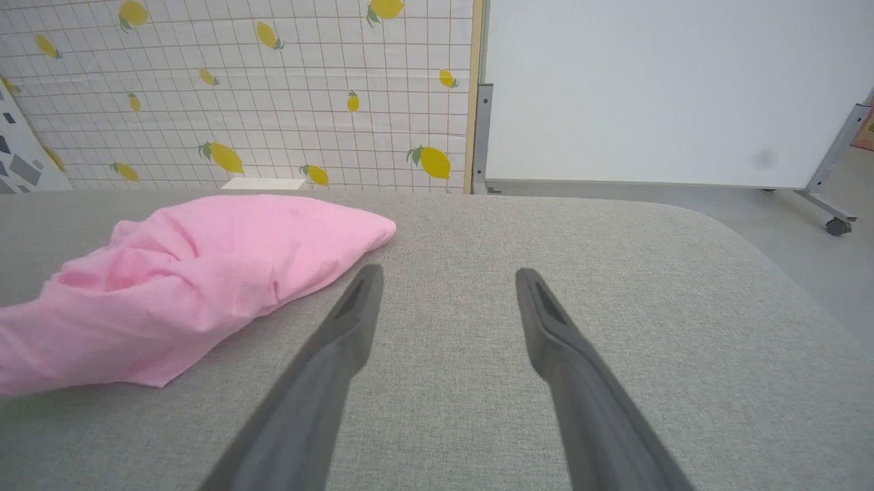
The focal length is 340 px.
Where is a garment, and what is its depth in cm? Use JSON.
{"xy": [199, 268], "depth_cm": 20.3}
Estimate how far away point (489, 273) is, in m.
0.302
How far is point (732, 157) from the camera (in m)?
1.065
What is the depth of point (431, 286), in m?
0.287
